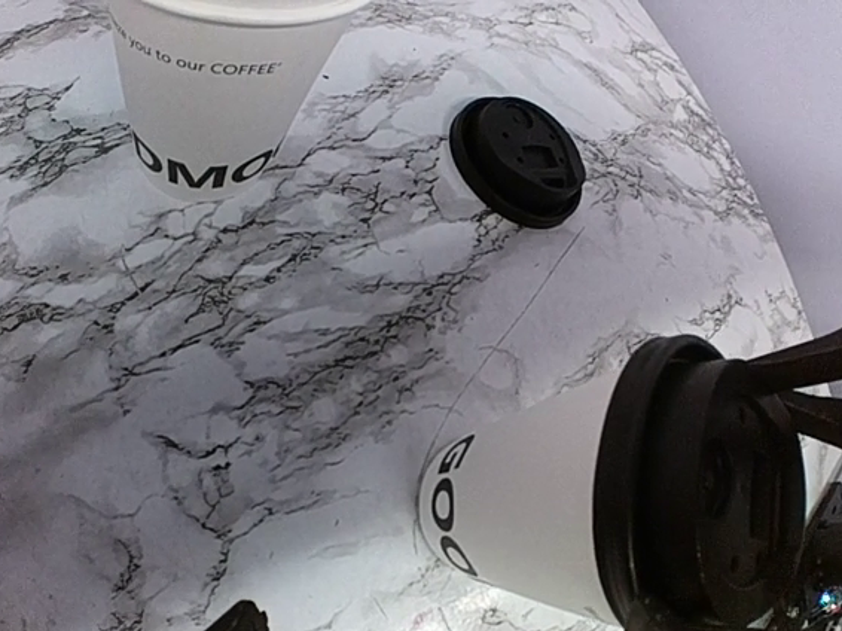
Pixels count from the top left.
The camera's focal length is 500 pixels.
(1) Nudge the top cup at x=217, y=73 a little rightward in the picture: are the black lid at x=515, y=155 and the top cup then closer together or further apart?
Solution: closer together
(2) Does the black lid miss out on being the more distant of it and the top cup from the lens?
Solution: no
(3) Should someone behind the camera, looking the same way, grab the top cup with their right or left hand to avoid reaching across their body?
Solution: left
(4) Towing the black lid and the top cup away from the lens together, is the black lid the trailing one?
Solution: no
